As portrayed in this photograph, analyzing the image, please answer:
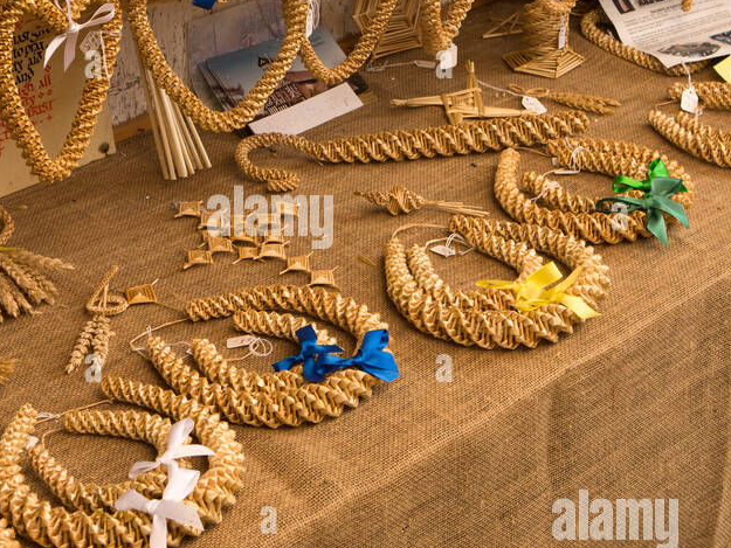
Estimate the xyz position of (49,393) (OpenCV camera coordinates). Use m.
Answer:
(-0.32, 0.12, 1.38)

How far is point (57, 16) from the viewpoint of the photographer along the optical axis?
53.9 inches

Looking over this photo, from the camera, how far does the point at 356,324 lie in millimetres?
1468

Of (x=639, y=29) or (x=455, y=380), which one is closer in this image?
(x=455, y=380)

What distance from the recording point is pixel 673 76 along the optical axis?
212cm

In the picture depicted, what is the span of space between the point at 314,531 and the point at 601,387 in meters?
0.42

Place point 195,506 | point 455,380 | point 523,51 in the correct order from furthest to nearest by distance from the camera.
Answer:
point 523,51 → point 455,380 → point 195,506

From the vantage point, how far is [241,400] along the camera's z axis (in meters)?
1.35

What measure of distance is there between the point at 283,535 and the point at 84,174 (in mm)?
753

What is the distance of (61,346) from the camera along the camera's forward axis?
57.2 inches

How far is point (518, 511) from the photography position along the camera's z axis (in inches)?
57.4

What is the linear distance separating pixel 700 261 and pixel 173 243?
0.63 meters

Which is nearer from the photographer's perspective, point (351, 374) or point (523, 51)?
point (351, 374)

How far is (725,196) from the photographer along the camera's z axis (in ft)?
5.88

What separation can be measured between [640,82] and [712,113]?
133 mm

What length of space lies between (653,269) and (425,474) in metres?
0.46

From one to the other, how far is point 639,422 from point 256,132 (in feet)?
2.19

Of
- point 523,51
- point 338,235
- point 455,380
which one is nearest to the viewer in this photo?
point 455,380

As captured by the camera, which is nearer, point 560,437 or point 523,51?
point 560,437

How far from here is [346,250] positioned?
1650 millimetres

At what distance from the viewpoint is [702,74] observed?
2117 millimetres

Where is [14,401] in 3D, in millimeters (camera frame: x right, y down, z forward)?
(-357, 130, 1367)

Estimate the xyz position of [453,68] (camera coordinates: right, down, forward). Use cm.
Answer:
(13, -31, 209)
